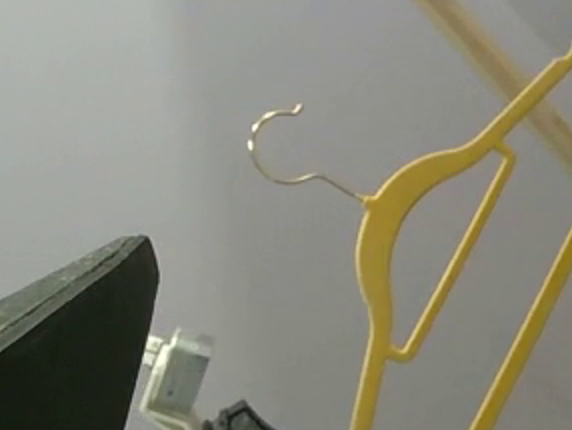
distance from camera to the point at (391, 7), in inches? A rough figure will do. 37 in.
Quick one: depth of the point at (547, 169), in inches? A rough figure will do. 39 in.
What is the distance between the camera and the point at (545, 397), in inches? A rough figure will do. 38 in.
